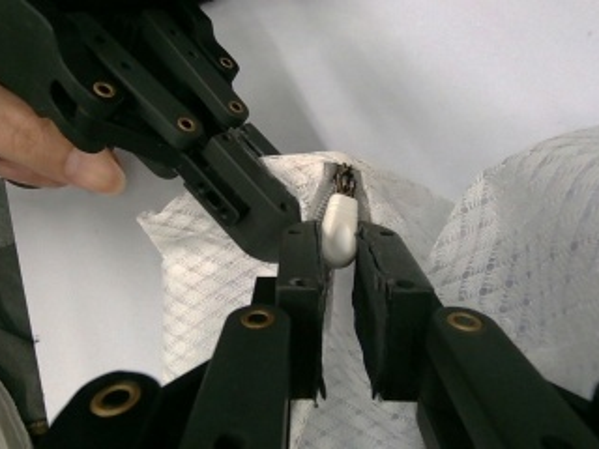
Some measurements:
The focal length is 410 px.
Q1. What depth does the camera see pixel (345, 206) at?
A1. 10.9 centimeters.

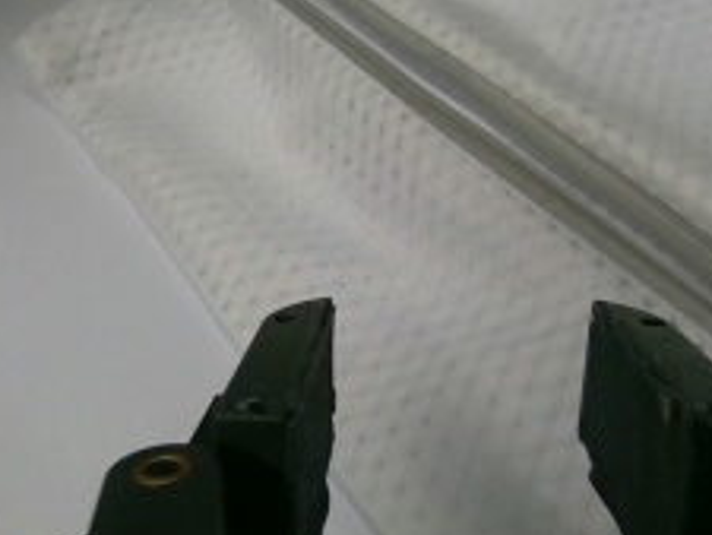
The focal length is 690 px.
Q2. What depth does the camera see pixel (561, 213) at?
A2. 16.7 centimeters.

